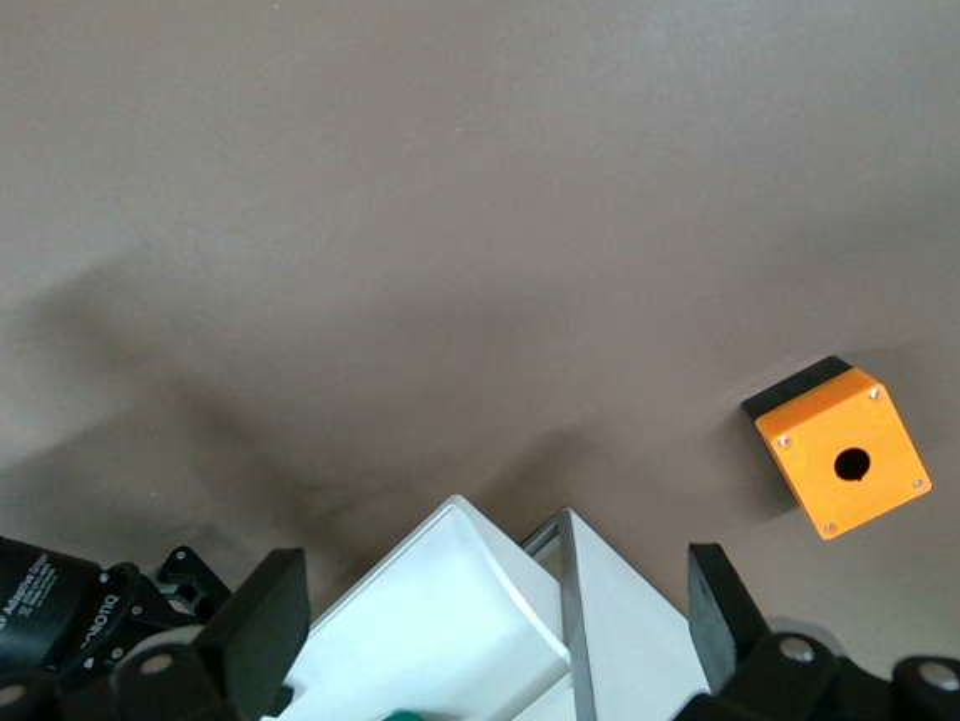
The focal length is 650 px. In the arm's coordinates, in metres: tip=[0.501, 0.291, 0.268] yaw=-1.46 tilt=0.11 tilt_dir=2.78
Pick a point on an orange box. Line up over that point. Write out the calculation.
Orange box: at (838, 448)
Spot straight below the gripper: (539, 323)
Error right in the picture ≈ 0.177 m
Error up in the picture ≈ -0.064 m
Picture right, in the arm's axes = (cos(yaw), sin(yaw)) = (cos(-1.46), sin(-1.46)) = (0.111, -0.994)
Picture up, in the arm's axes = (-sin(yaw), cos(yaw)) = (0.994, 0.111)
Move = error right * picture right + error up * picture up = 0.177 * (0.111, -0.994) + (-0.064) * (0.994, 0.111) = (-0.044, -0.183) m
Target = tip + move = (0.501, 0.291) + (-0.044, -0.183) = (0.457, 0.108) m
Length of the move = sqrt((-0.044)^2 + (-0.183)^2) = 0.188 m
Lined up already (within 0.02 m)? 0.188 >= 0.02, so no
